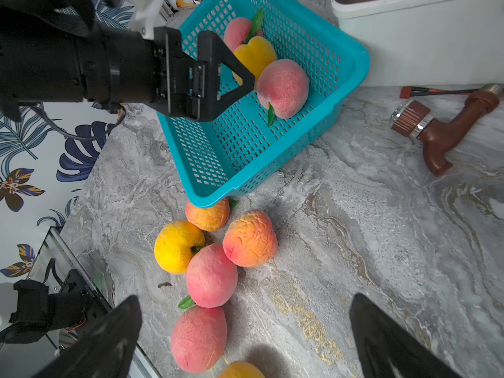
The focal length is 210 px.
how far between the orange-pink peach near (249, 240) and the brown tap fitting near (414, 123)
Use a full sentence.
The straight-line distance between the orange-pink peach near (249, 240) and the brown tap fitting near (414, 123) is 23.6 centimeters.

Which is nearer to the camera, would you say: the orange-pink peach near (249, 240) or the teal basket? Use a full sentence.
Weighing the orange-pink peach near (249, 240) against the teal basket for camera distance, the nearer is the orange-pink peach.

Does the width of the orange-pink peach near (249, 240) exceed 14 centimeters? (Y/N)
N

